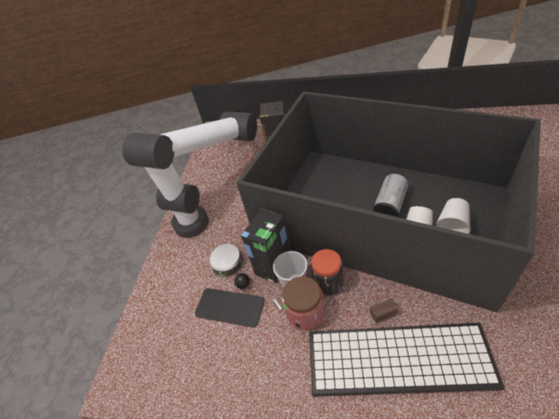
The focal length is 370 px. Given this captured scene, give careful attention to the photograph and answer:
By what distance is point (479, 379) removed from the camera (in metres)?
0.70

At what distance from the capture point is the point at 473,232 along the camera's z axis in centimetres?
93.4

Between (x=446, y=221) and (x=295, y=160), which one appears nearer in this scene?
(x=446, y=221)

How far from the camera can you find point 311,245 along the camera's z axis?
92.1 cm

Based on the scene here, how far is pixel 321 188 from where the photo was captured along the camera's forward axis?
1.11m

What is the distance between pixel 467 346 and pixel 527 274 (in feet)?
0.81

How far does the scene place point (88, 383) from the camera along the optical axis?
162.8 centimetres

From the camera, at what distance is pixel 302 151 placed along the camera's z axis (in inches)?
46.13

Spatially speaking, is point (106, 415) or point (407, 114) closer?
point (106, 415)

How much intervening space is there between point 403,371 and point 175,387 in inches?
18.59

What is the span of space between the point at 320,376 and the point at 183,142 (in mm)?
614

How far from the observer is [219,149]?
1.32 meters

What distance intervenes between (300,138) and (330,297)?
1.640 ft

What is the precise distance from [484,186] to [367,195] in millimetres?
318

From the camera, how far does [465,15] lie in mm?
1592

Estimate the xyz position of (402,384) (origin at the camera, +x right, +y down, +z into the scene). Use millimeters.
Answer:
(236, 337, 713)

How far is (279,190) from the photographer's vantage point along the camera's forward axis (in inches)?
32.49

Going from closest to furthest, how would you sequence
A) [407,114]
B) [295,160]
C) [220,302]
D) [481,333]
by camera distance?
[481,333] → [220,302] → [407,114] → [295,160]

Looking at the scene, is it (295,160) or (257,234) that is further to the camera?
(295,160)

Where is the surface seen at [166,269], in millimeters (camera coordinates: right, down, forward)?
(-305, 163, 1001)

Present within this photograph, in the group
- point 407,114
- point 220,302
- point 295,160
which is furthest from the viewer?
point 295,160

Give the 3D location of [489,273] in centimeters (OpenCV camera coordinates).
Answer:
(40.6, 12.4, 71.7)

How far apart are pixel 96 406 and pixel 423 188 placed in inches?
38.22
